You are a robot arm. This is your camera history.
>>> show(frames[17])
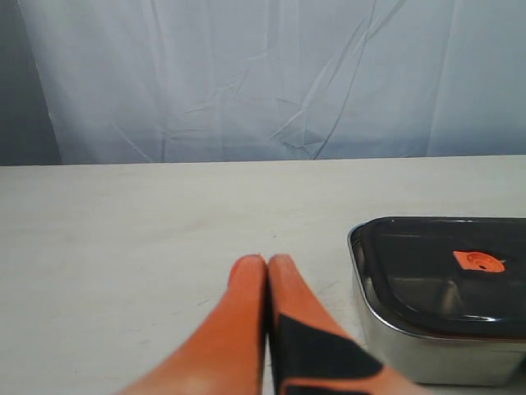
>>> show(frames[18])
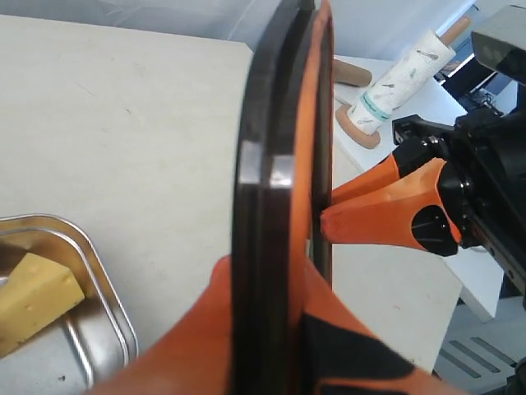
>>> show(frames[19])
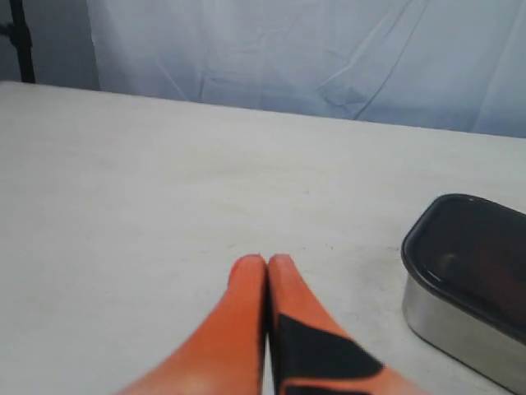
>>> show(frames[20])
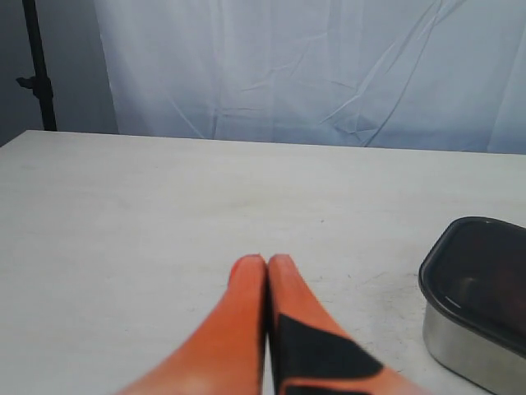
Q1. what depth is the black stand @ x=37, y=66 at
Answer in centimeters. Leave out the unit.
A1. 68.9

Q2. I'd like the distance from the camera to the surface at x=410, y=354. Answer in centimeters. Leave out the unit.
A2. 33.5

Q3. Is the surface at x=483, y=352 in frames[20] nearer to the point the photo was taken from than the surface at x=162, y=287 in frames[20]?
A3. Yes

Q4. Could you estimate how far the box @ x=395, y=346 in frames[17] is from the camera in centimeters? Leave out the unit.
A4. 30.8

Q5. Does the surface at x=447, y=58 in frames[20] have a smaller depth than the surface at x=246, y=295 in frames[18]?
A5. No

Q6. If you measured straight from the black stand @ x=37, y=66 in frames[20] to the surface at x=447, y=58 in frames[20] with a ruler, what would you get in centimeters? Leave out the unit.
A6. 69.1

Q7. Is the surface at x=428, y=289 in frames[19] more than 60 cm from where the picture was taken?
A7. No

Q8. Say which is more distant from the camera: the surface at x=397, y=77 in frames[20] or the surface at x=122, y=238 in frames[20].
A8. surface at x=397, y=77 in frames[20]

